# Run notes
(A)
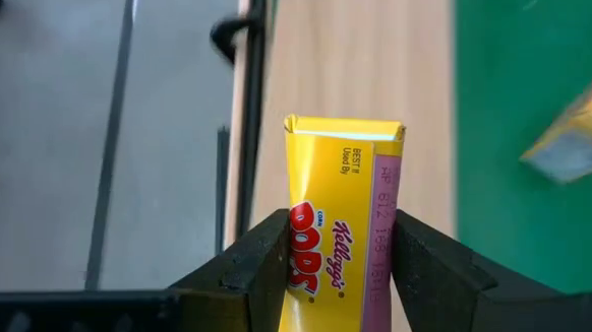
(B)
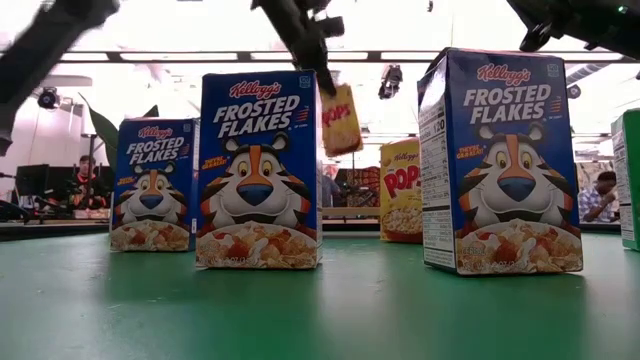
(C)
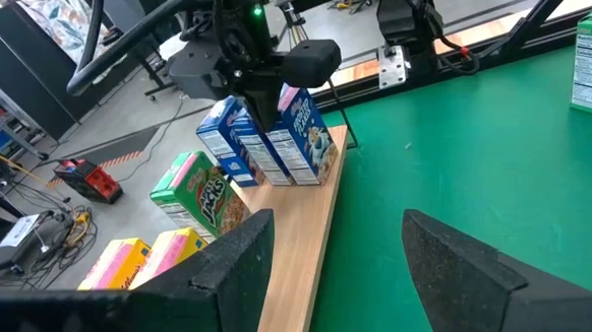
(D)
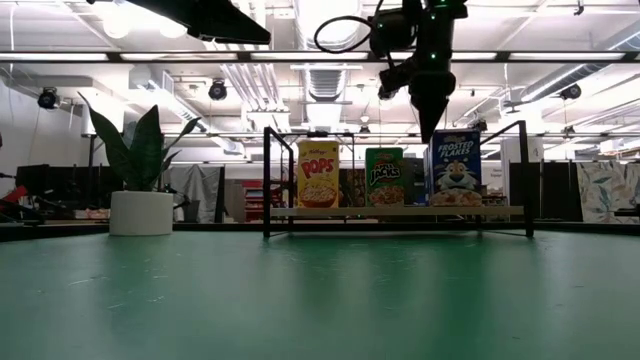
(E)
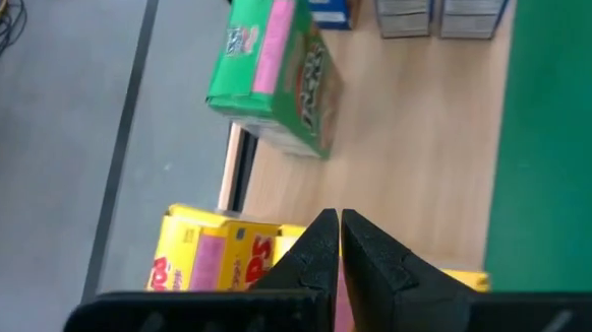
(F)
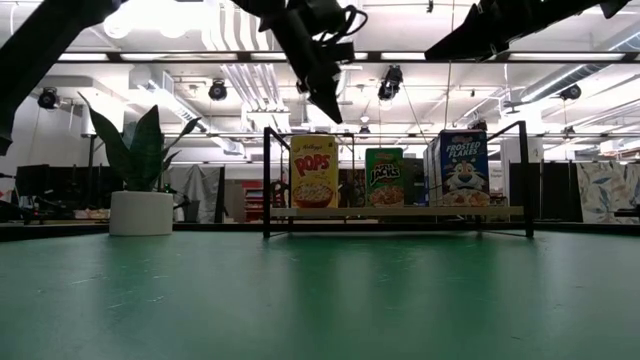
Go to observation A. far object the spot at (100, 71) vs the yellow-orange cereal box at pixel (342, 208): the spot at (100, 71)
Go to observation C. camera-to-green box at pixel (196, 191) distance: 0.40 metres
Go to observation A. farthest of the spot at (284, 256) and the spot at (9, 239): the spot at (9, 239)
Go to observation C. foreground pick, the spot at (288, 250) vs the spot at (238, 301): the spot at (238, 301)
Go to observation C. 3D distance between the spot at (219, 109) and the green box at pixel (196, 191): 0.14 metres
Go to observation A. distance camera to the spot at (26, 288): 1.52 metres
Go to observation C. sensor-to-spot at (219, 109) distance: 0.48 metres
